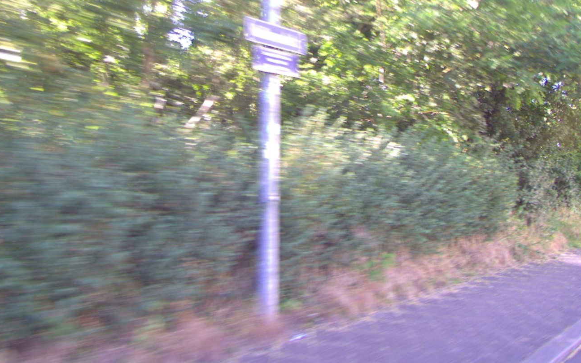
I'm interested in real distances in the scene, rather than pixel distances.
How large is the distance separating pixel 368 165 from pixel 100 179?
10.0 ft

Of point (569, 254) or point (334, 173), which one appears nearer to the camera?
point (334, 173)

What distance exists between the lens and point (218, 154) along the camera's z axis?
4.28m

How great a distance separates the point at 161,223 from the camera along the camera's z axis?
362 centimetres

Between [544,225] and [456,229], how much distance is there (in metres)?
4.16

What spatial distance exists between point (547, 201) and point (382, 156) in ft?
20.0

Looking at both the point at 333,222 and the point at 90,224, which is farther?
the point at 333,222

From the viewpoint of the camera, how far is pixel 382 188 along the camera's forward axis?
5240mm

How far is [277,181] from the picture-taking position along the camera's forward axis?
4133mm

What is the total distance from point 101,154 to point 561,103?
16131 millimetres

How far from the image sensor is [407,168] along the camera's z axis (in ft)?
19.7

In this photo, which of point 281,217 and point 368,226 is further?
point 368,226

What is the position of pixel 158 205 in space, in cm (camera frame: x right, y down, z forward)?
(-107, 19, 354)

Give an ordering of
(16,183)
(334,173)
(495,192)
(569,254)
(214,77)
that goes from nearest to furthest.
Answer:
1. (16,183)
2. (334,173)
3. (214,77)
4. (495,192)
5. (569,254)

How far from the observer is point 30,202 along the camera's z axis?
2.80m

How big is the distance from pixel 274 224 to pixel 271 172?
2.01ft

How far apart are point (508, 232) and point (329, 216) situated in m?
4.93

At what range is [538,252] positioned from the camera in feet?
27.2

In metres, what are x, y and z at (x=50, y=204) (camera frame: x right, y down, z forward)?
(-1.58, 0.15, 2.81)

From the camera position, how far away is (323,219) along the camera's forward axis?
193 inches

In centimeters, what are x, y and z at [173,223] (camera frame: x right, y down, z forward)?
(-101, 35, 376)

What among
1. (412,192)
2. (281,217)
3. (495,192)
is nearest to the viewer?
(281,217)

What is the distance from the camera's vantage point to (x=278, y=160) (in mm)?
4096
